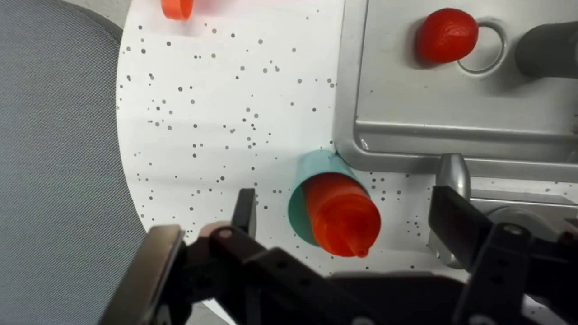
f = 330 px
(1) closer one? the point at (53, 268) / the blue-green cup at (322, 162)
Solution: blue-green cup at (322, 162)
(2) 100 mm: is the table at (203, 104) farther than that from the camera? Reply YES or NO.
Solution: YES
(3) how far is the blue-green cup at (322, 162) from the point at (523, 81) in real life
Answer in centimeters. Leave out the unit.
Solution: 20.5
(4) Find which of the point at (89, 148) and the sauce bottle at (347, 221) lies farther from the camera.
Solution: point at (89, 148)
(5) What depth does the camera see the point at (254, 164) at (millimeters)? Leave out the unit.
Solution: 253
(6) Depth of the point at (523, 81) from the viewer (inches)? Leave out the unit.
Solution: 11.2
